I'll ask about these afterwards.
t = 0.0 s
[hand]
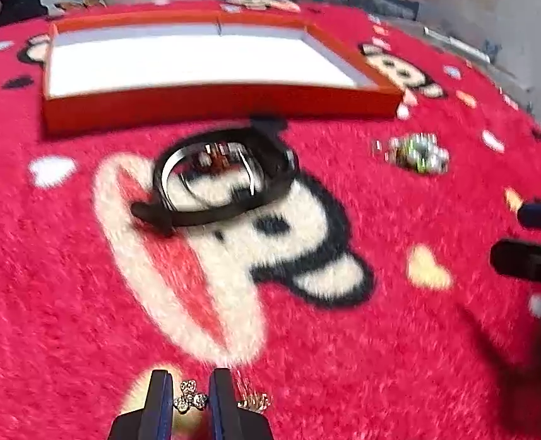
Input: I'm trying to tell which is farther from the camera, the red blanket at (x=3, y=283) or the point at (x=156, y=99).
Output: point at (x=156, y=99)
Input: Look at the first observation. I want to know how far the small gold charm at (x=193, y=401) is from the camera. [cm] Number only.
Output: 13.0
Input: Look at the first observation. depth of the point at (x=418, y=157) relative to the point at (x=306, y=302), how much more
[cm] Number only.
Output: 10.4
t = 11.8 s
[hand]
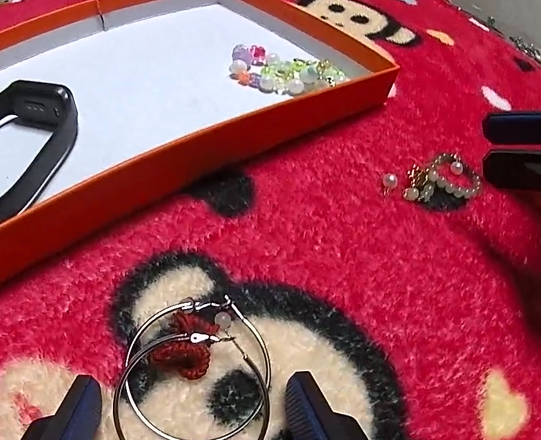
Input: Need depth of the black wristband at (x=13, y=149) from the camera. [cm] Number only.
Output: 17.0
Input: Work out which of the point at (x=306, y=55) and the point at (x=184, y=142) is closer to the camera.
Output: point at (x=184, y=142)
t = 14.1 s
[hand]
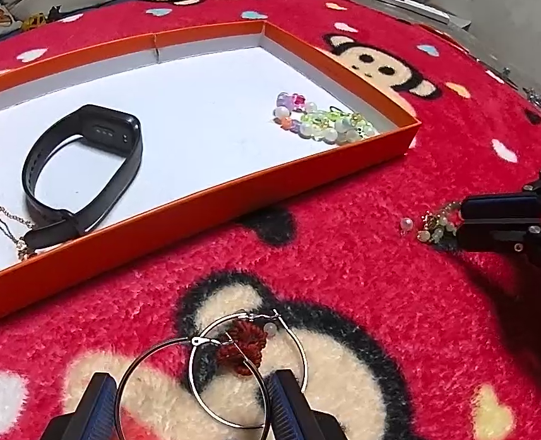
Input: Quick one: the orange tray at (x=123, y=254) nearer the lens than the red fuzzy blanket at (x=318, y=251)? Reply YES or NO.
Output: YES.
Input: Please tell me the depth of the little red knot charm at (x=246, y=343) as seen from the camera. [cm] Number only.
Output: 14.9
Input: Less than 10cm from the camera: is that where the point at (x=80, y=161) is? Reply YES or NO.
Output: NO.
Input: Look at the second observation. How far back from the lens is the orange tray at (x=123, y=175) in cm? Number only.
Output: 13.5
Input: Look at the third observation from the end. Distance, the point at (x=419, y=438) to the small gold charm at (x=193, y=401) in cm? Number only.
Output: 9.7
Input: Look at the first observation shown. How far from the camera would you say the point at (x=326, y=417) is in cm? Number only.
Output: 13.7
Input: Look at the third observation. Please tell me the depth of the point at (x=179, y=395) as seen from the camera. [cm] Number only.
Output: 13.6
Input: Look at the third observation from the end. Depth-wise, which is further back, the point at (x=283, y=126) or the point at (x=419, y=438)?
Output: point at (x=283, y=126)
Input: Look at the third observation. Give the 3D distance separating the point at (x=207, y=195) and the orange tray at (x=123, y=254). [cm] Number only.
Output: 4.6
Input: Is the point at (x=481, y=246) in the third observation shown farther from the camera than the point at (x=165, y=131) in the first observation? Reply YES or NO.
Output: NO.
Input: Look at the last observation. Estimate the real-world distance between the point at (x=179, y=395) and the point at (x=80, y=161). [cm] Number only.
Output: 15.1
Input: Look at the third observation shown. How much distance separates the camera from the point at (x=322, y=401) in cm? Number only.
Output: 14.5
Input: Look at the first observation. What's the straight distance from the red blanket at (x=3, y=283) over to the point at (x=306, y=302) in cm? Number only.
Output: 14.2
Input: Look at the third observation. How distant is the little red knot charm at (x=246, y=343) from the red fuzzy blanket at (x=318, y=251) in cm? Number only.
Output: 6.8
